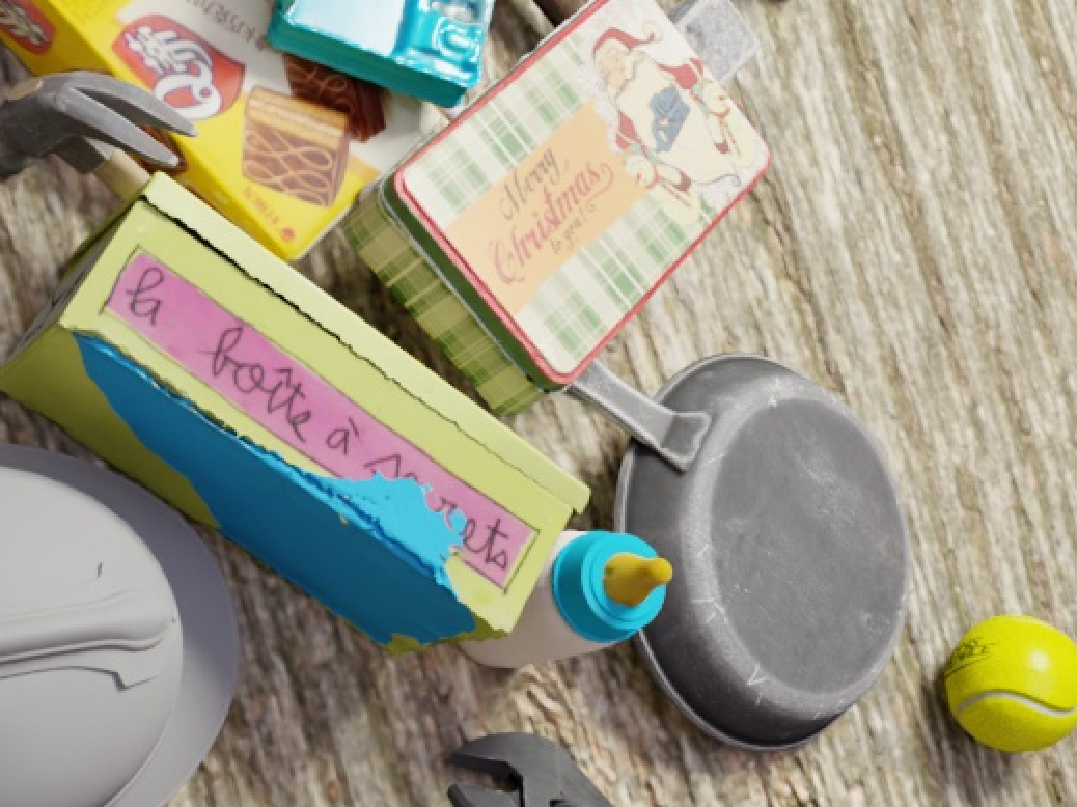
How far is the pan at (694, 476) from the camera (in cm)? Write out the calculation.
Opposite edges: (385, 177), (781, 749)
Actual size ≈ 31.5 cm
Apparent size = sqrt((781 - 385)^2 + (749 - 177)^2) = 696 px
Focal length ≈ 1900 px
Depth = focal length * actual size / apparent size = 1900 * 31.5 / 696 = 86.0 cm
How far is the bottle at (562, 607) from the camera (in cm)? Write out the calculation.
Opposite edges: (636, 536), (511, 669)
Actual size ≈ 7.6 cm
Apparent size = sqrt((636 - 511)^2 + (669 - 536)^2) = 183 px
Depth = focal length * actual size / apparent size = 1900 * 7.6 / 183 = 78.9 cm
